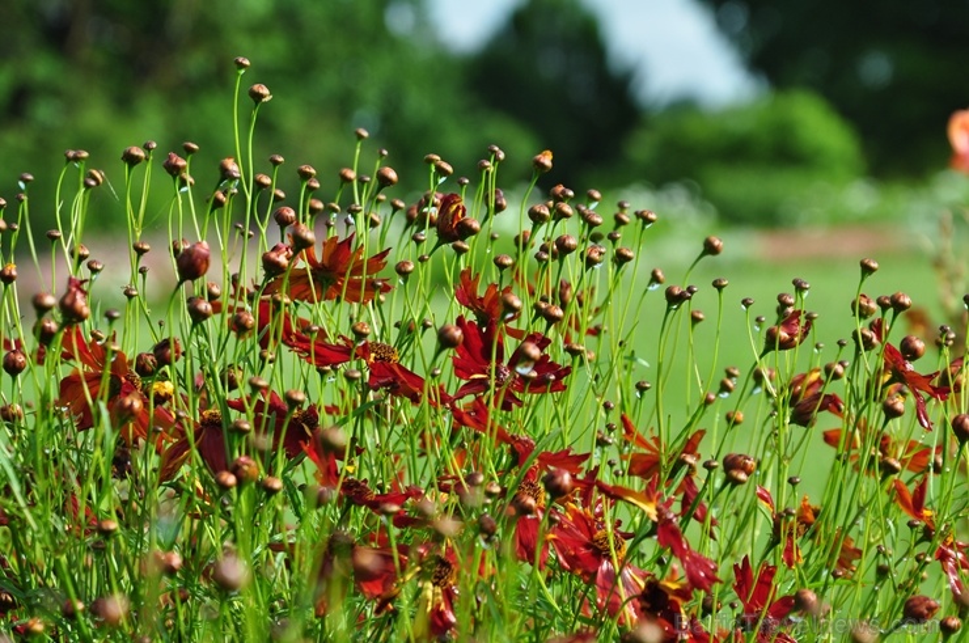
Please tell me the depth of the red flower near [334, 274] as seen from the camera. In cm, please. It's 67.1 cm away.
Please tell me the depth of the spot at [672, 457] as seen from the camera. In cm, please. It's 66.7 cm away.
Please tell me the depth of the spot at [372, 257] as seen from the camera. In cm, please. It's 67.2 cm away.
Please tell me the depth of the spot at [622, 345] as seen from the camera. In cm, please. It's 67.2 cm away.
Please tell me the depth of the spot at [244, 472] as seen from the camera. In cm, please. It's 63.6 cm away.
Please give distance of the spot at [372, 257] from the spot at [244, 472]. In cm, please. They're about 9.2 cm apart.
